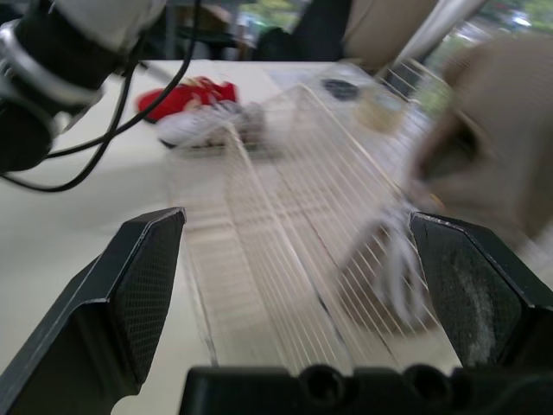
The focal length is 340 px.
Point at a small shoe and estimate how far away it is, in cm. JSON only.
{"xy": [196, 129], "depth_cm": 47.1}
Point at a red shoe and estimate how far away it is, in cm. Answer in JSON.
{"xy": [199, 91], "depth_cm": 50.6}
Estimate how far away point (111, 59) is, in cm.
22.8
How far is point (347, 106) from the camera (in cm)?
64.8
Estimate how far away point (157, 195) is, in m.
0.415
